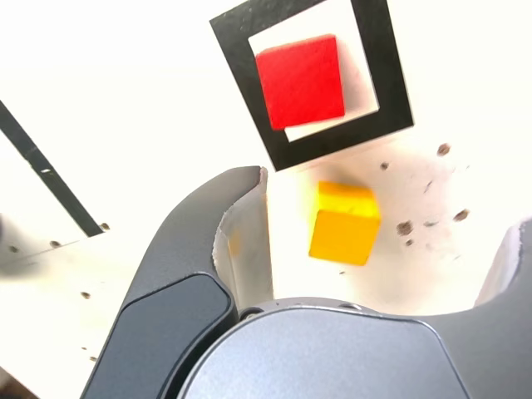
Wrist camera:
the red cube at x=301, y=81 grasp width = 0.040 meters
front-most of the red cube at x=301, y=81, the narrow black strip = the red cube
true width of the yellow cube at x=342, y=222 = 0.042 meters
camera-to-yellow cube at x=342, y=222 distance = 0.203 meters
